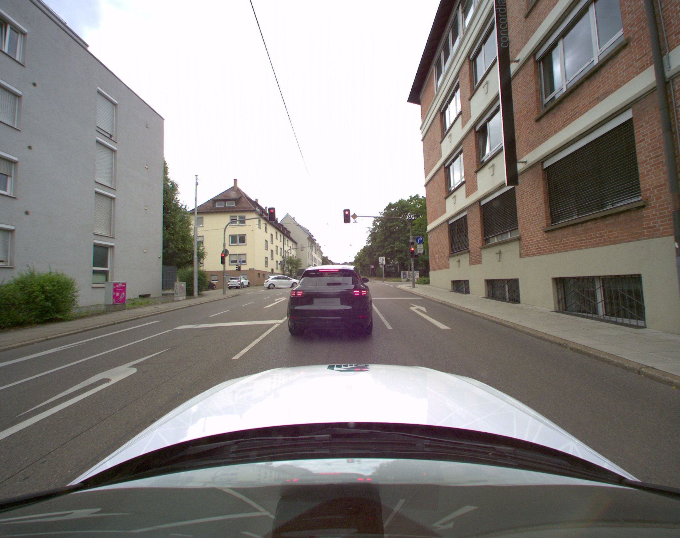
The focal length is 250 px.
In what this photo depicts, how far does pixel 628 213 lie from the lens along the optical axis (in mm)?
5796

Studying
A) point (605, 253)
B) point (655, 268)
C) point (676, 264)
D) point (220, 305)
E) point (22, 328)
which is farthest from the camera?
point (220, 305)

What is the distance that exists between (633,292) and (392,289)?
46.6 ft

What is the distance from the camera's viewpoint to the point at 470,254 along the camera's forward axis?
13233 millimetres

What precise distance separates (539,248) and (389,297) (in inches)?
285

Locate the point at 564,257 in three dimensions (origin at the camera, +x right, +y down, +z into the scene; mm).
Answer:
(6484, -292, 7501)

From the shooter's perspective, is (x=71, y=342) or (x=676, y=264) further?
(x=71, y=342)

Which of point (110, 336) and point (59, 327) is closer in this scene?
point (110, 336)

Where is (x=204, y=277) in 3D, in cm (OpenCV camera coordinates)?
(-1026, 70, 1860)

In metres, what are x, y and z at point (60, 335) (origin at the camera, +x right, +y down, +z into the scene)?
(-8.18, 1.91, 7.32)

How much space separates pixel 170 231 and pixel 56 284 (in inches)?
444

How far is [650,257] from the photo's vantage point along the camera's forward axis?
539 cm

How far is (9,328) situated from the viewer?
780 centimetres

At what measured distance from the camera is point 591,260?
21.9ft

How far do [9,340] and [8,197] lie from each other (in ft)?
22.9

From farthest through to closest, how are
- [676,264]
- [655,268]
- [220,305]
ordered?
[220,305]
[655,268]
[676,264]

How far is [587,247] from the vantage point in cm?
679

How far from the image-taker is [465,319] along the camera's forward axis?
767 cm

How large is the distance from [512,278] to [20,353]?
47.9 feet

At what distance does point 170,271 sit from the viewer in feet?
62.6

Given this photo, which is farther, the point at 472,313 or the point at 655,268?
the point at 472,313

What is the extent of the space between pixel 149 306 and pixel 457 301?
1461cm

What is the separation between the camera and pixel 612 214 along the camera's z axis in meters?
6.14
